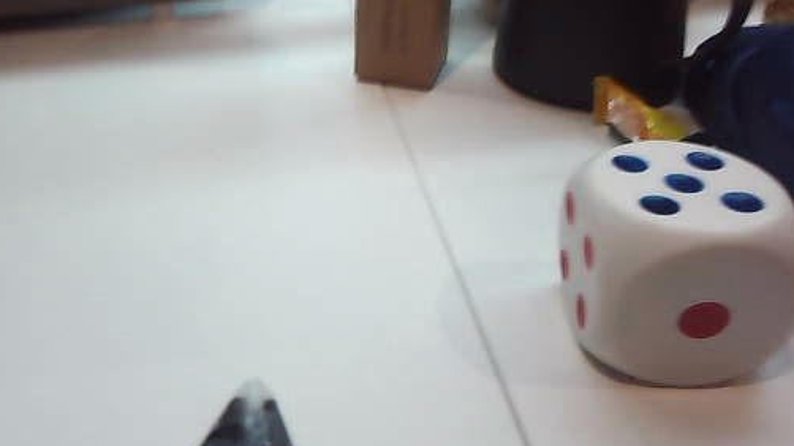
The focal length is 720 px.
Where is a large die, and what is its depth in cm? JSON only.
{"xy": [684, 264], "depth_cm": 28.9}
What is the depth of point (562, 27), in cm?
54.7
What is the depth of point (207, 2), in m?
0.827
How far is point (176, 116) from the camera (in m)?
0.581
